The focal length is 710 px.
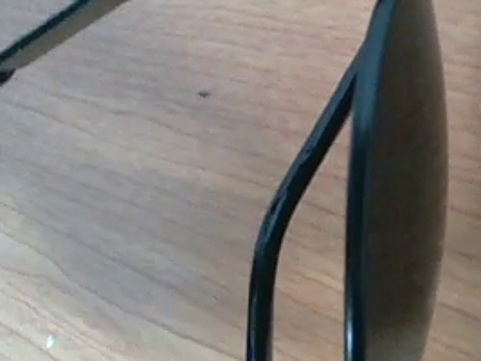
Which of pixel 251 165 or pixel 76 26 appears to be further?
pixel 76 26

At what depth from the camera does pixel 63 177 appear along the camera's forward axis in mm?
200

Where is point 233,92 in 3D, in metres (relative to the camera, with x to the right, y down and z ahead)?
(-0.001, -0.019, 0.155)

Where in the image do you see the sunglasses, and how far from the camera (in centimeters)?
[400,169], 8.3 centimeters

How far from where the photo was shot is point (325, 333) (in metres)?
0.140

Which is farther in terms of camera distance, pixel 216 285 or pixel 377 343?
pixel 216 285

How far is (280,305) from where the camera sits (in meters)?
0.148

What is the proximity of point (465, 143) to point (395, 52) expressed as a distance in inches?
1.62

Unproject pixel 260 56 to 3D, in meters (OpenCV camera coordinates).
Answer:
(0.004, -0.026, 0.149)

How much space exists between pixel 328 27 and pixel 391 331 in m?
0.071

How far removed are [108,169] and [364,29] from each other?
8.3 cm

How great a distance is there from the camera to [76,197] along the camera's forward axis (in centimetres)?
19.7

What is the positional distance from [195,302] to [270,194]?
0.035m

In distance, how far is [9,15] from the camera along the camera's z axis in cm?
21.5

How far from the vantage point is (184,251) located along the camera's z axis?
16.8 cm

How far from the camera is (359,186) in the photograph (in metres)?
0.080

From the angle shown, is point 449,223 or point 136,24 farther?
point 136,24

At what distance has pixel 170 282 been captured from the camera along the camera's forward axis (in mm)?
172
